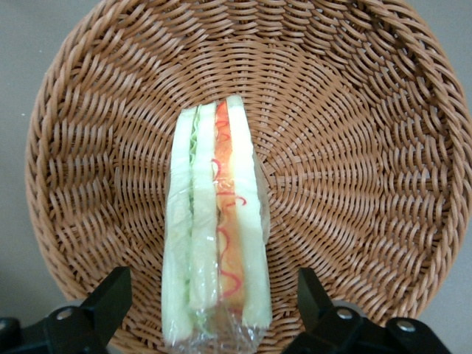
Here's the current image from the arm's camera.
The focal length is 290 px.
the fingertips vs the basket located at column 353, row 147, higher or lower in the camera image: lower
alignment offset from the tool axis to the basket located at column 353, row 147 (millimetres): 102 to the right, 68 up
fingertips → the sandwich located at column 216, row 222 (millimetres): 42
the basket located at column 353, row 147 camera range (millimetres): 221
